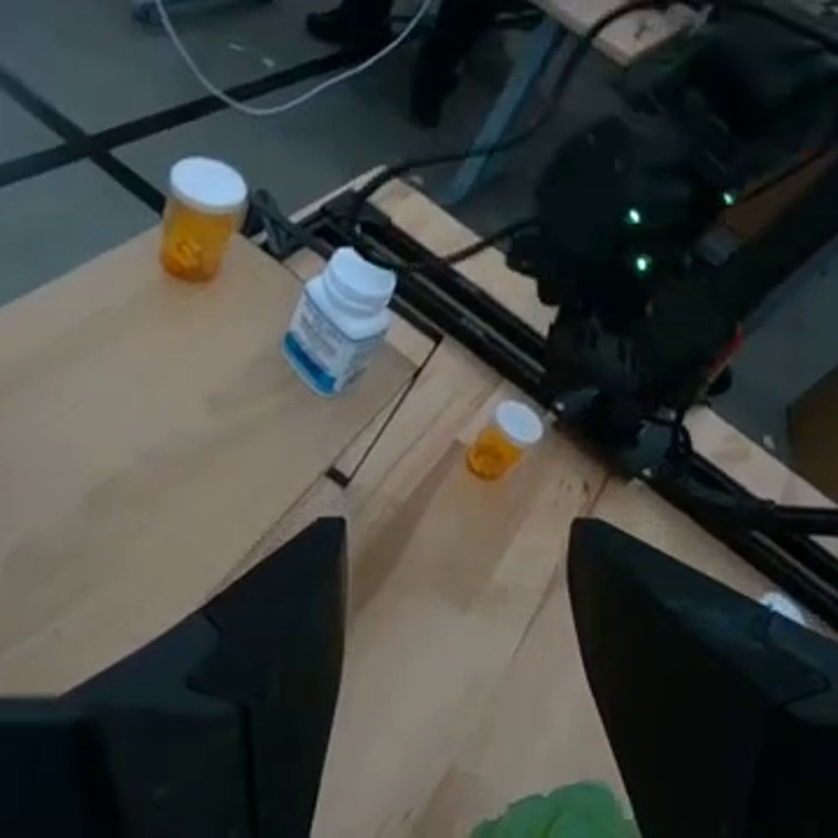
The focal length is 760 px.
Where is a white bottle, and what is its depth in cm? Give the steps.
Location: (341, 317)
Opposite edges: (301, 302), (378, 346)
Size in pixels = sqrt((378 - 301)**2 + (346 - 302)**2) = 89 px
True size ~ 5.1 cm
Distance from the camera = focal length * true size / size in pixels = 760 * 5.1 / 89 = 43.6 cm
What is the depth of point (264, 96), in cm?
250.9
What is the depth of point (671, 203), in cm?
42.5
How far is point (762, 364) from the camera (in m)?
2.79
